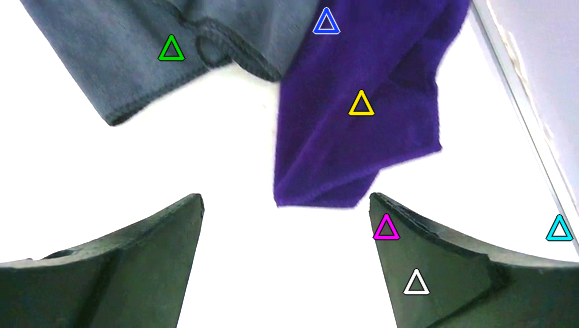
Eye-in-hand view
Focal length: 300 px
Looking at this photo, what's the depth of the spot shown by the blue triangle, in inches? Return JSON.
{"value_in": 7.9}
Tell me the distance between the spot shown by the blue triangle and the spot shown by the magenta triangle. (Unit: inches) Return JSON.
{"value_in": 5.8}
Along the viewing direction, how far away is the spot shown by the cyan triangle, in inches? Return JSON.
{"value_in": 8.9}
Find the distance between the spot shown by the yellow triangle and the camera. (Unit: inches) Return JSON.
{"value_in": 7.3}
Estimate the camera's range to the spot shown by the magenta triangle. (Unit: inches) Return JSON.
{"value_in": 4.9}
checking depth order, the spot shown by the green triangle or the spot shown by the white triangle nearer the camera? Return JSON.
{"value": "spot shown by the white triangle"}
